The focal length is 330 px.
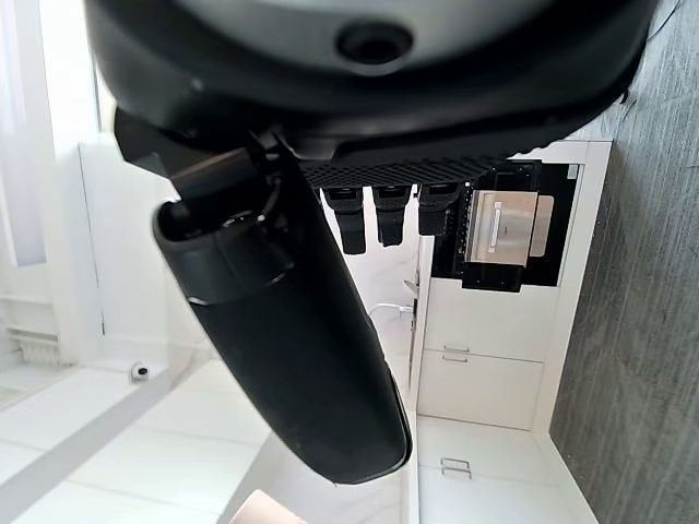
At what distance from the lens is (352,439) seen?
3.10 inches

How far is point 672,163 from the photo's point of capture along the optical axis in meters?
1.092

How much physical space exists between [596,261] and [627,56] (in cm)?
176.4

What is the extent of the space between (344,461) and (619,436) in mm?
1656

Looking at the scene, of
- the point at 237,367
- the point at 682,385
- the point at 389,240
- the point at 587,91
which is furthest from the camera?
the point at 682,385

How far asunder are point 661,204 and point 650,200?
2.12 inches

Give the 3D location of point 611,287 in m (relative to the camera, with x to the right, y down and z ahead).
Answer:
(1.077, 0.059, 1.354)

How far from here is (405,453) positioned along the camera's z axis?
9.0 centimetres

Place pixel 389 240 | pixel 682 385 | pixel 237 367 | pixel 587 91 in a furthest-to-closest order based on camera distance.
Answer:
pixel 682 385 → pixel 389 240 → pixel 237 367 → pixel 587 91

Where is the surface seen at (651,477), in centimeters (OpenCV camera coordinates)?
(101.0, 68.2, 108.1)

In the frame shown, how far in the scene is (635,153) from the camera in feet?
4.133

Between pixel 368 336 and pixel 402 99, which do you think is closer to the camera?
pixel 402 99

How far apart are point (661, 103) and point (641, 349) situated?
2.874ft

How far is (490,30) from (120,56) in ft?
0.155

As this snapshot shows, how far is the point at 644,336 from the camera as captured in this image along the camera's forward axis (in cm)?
116.9

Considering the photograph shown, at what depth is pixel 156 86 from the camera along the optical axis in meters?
0.045

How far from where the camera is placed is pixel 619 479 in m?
1.220

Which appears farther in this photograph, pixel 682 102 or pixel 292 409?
pixel 682 102

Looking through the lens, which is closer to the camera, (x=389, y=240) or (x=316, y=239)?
(x=316, y=239)

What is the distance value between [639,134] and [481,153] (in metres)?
1.677

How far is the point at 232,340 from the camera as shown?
0.210 feet

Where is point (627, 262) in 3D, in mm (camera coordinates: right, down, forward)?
(1077, -41, 1273)

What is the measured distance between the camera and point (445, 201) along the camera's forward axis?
0.524 feet
